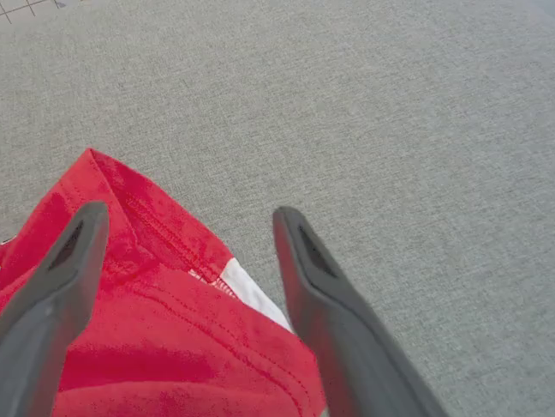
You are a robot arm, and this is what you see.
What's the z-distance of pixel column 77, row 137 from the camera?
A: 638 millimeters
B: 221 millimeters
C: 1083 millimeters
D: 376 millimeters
B
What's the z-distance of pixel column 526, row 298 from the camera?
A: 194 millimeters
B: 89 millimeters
A
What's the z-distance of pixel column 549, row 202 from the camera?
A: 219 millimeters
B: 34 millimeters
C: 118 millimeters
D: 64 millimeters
A
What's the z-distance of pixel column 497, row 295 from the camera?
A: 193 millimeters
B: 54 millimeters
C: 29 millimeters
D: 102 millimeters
A
